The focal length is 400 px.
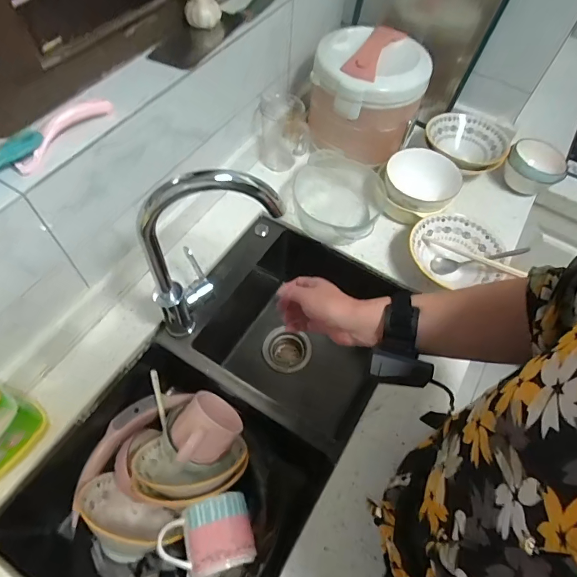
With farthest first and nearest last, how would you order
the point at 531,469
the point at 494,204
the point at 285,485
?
the point at 494,204 > the point at 285,485 > the point at 531,469

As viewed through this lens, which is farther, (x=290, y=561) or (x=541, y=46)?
(x=541, y=46)

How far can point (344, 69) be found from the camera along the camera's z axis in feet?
2.540

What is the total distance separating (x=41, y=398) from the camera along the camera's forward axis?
612 mm

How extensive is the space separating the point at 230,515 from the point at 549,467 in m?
0.456

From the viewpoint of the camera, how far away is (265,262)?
0.972 meters

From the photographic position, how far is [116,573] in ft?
1.962

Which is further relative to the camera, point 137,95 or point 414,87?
point 414,87

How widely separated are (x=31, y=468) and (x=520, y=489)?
24.48 inches

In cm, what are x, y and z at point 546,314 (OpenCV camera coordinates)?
(24.2, 2.5, 37.9)

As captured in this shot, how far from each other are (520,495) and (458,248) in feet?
1.923

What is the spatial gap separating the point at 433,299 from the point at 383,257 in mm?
390

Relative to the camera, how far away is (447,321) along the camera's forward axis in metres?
0.442

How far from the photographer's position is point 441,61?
94.5cm

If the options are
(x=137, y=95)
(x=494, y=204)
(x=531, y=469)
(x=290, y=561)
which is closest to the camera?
(x=531, y=469)

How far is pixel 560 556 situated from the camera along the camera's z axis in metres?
0.223

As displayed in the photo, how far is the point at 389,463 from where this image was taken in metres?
0.601

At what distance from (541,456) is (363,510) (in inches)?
14.87

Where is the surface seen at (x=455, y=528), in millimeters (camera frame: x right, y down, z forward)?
(136, 196, 328)

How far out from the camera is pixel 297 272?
986 millimetres

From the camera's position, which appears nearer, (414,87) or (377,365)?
(377,365)

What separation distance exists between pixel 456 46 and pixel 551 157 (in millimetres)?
330

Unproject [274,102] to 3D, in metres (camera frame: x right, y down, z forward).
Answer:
(-0.029, -0.401, 0.871)
